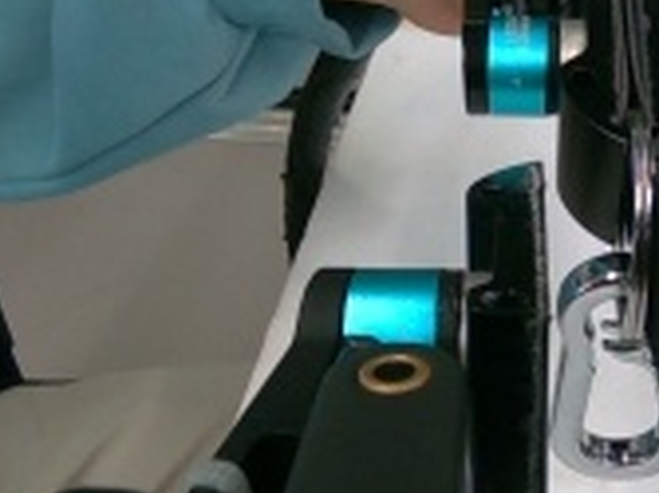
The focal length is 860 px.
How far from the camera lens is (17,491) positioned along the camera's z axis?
0.53 metres

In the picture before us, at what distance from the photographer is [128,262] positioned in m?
1.48

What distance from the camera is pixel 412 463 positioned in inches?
2.39

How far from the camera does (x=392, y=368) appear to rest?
7.2cm

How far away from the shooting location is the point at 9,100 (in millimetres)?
360

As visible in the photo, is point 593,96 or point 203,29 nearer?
point 593,96

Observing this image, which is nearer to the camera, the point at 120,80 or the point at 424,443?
the point at 424,443

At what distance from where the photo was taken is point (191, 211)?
1.55m

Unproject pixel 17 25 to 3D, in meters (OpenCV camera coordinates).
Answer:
(-0.112, -0.082, 0.342)

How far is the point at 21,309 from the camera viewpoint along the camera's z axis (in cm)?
144.2

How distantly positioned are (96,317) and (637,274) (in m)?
1.35

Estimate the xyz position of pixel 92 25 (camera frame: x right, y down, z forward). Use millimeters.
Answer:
(-81, -78, 321)

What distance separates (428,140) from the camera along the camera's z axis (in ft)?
1.52

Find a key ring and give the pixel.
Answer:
(637,207)

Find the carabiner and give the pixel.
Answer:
[617, 392]

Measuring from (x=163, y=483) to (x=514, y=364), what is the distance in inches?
18.48

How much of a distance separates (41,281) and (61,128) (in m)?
1.19

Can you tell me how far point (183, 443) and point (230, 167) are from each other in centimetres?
113.4
